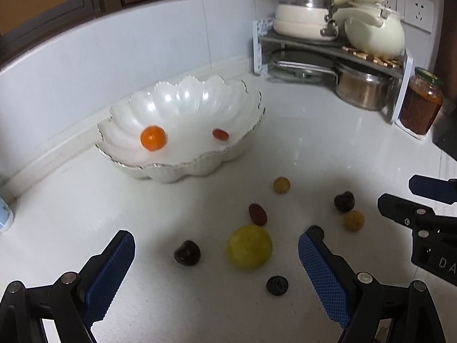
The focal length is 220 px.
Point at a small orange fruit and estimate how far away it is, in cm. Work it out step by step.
Pixel: (154, 137)
Edges: (153, 125), (153, 151)
Size in pixels = 151 − 125 = 26 px
Real size ≈ 4.3 cm
Distance from the camera = focal length × real size ÷ size in pixels = 220 × 4.3 ÷ 26 = 36.4 cm
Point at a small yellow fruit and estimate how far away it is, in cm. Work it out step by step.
Pixel: (249, 246)
Edges: (227, 254), (271, 240)
Size in pixels = √((271 − 227)² + (254 − 240)²) = 46 px
Real size ≈ 4.6 cm
Distance from the camera = focal length × real size ÷ size in pixels = 220 × 4.6 ÷ 46 = 22.0 cm
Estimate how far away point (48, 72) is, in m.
0.297
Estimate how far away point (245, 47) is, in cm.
57.6
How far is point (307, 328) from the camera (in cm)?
16.5
